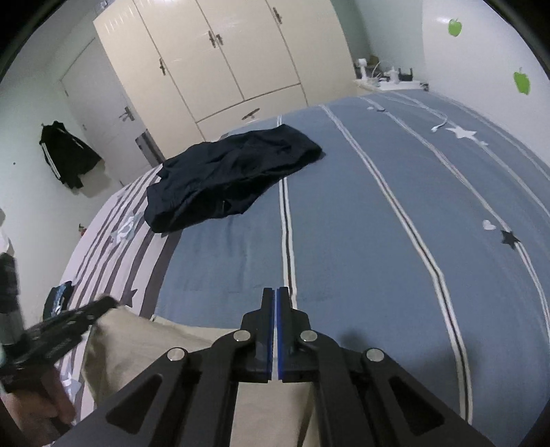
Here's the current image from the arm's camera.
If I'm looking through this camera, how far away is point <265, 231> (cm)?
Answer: Depth: 34.8 centimeters.
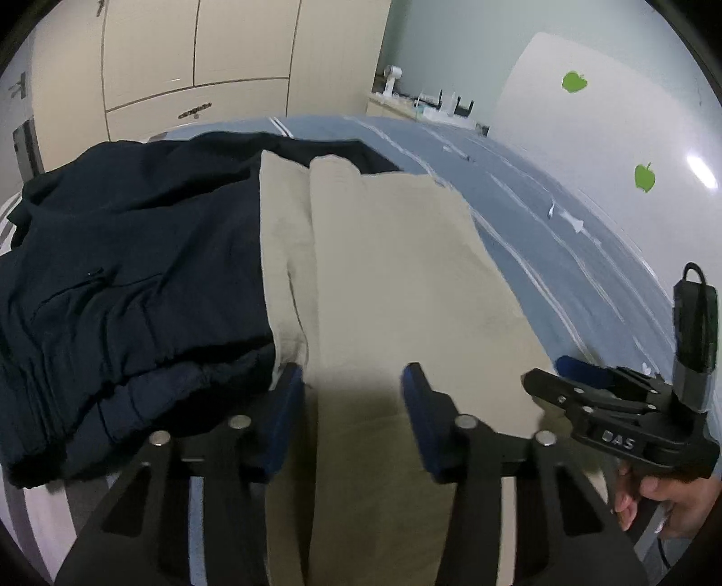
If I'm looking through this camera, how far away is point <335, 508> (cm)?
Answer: Depth: 8.4 centimeters.
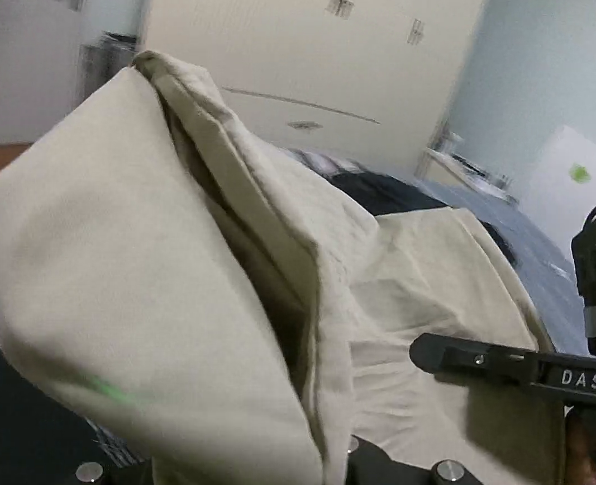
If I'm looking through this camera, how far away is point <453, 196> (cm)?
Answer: Depth: 117.6 centimeters.
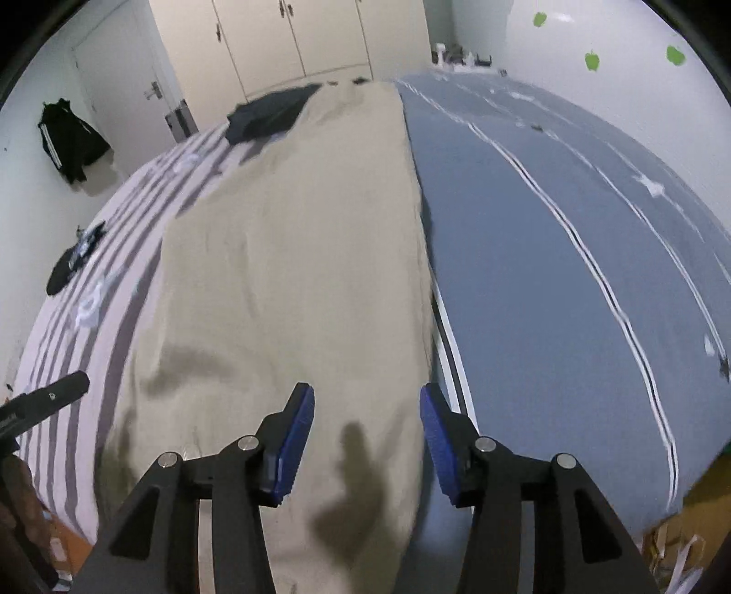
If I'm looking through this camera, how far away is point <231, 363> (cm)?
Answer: Depth: 18.0 centimeters.
